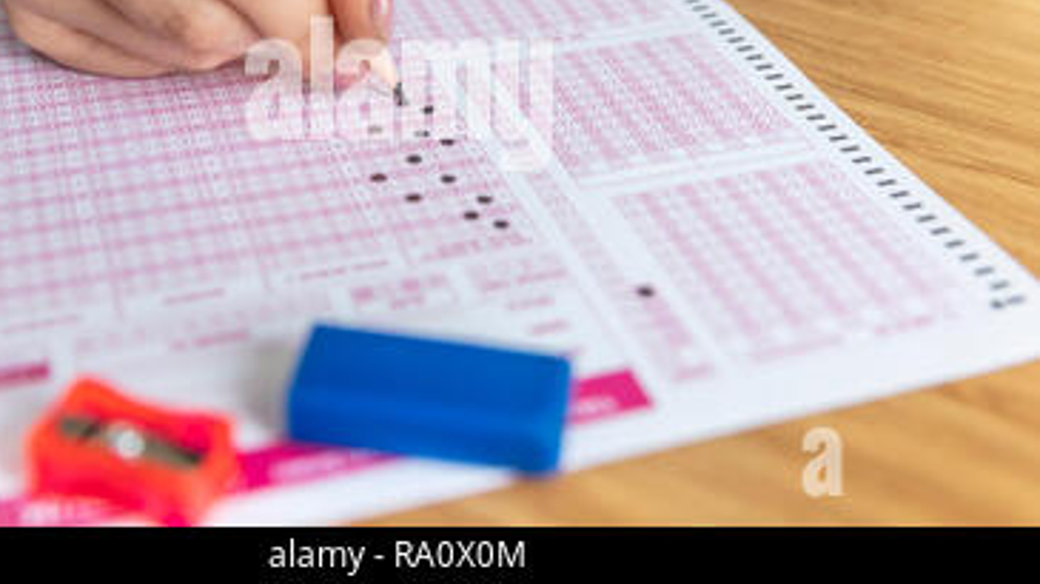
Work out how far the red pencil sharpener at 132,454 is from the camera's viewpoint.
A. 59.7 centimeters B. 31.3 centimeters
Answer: B. 31.3 centimeters
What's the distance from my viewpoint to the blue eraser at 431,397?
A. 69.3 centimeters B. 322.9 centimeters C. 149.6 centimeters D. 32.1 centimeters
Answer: D. 32.1 centimeters
